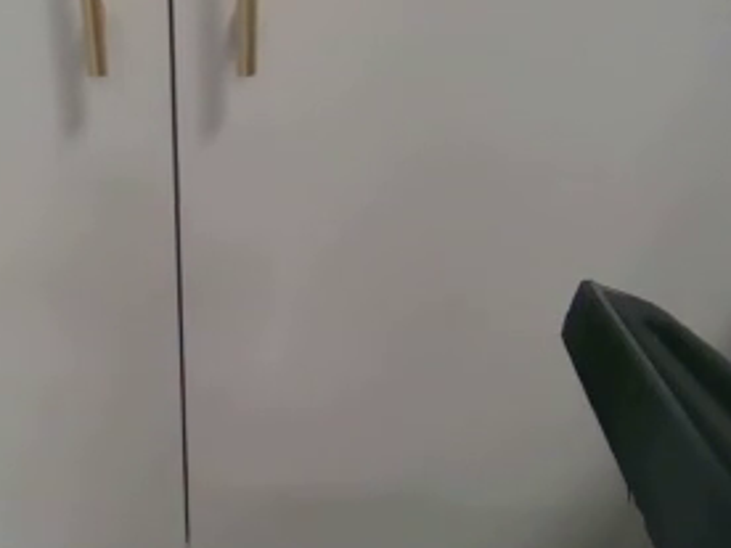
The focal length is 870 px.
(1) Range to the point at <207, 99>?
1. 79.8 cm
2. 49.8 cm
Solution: 2. 49.8 cm
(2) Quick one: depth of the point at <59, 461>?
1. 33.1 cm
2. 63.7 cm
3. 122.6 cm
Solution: 2. 63.7 cm
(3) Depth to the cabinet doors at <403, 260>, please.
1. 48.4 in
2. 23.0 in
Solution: 2. 23.0 in
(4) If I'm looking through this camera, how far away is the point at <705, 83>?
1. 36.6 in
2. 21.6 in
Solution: 2. 21.6 in
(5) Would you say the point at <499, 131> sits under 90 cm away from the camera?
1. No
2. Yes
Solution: 2. Yes
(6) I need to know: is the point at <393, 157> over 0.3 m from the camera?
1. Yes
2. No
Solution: 1. Yes
